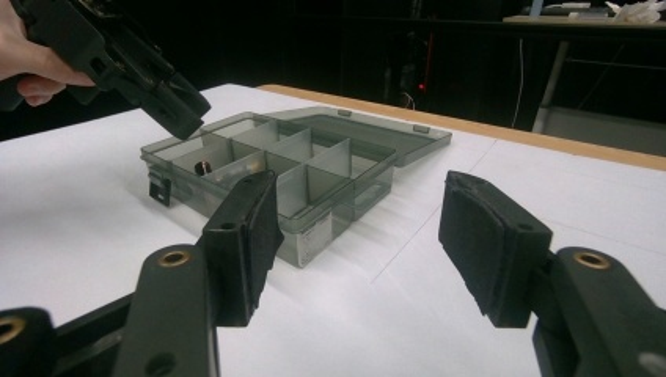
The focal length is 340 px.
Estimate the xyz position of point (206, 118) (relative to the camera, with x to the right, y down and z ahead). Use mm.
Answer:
(-183, -102, 498)

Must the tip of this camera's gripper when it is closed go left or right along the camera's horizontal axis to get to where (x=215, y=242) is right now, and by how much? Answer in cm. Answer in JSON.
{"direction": "left", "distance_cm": 3.3}

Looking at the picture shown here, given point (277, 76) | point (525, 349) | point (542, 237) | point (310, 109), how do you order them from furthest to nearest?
point (277, 76), point (310, 109), point (525, 349), point (542, 237)

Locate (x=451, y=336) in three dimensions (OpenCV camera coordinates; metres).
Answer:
(0.064, 0.080, 0.182)

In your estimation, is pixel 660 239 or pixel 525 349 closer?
pixel 525 349

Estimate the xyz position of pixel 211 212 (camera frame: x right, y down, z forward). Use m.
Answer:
(-0.097, 0.020, 0.273)

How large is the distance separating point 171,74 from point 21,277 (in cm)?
18.3

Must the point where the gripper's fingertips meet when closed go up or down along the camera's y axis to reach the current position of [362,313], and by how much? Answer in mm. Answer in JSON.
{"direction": "down", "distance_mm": 65}

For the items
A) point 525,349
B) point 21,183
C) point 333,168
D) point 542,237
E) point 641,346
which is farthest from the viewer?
point 21,183

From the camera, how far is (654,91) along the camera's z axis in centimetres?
130.7

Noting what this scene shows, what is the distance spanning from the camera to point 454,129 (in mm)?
482

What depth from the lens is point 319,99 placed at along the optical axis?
63.2 cm

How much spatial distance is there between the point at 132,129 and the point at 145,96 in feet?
0.874

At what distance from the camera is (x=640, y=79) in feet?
4.349

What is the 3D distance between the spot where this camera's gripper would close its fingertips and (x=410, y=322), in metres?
0.110

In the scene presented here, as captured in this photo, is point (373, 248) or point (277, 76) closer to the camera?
point (373, 248)

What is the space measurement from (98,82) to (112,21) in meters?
0.069

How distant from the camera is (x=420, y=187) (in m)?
0.319

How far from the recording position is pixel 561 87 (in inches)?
57.31

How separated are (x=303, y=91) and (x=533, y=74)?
1.295 m

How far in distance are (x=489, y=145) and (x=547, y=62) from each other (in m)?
1.372

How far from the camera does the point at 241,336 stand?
184 mm

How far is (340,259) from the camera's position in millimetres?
236

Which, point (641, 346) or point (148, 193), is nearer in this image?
point (641, 346)

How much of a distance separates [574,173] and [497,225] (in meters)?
0.328

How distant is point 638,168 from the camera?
0.338 metres

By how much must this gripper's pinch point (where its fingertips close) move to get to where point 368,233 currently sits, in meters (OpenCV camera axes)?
(0.019, 0.028, 0.149)
